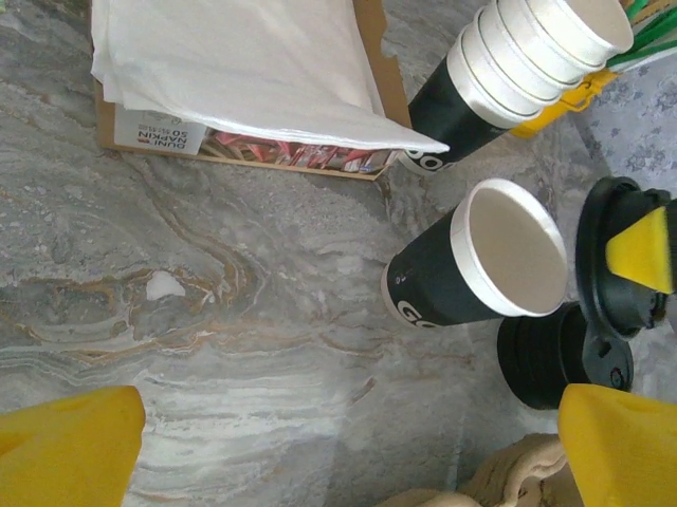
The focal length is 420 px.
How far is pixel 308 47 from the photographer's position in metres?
0.341

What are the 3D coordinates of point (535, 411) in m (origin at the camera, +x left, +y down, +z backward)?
(-0.167, 0.137, -0.359)

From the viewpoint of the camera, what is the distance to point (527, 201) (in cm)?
27.1

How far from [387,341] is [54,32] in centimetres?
31.0

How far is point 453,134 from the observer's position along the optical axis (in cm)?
33.3

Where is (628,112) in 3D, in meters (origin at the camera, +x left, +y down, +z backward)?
(-0.425, -0.211, -0.611)

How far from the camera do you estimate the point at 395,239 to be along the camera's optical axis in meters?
0.350

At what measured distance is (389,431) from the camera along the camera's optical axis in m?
0.286

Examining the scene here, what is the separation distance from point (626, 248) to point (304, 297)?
19.0 cm

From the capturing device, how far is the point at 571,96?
0.437 meters

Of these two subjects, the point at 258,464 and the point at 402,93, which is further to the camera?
the point at 402,93

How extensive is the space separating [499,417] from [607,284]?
0.594ft

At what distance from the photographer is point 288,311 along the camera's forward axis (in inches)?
11.06

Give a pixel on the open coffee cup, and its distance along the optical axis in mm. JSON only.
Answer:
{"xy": [444, 285], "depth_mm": 257}

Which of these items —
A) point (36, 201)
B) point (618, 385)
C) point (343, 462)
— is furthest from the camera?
point (618, 385)

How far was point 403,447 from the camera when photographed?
286 millimetres

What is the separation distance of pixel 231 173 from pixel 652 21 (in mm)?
396
